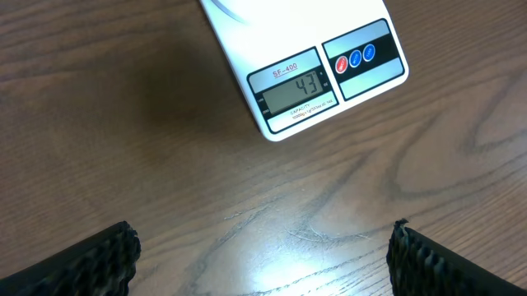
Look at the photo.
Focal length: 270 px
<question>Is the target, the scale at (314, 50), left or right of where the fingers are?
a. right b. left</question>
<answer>a.</answer>
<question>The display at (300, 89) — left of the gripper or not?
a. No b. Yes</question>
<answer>a.</answer>
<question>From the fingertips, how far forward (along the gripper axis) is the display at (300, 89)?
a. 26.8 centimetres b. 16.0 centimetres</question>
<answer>b.</answer>
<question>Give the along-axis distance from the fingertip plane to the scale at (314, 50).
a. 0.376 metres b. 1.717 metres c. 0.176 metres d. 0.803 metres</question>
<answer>c.</answer>
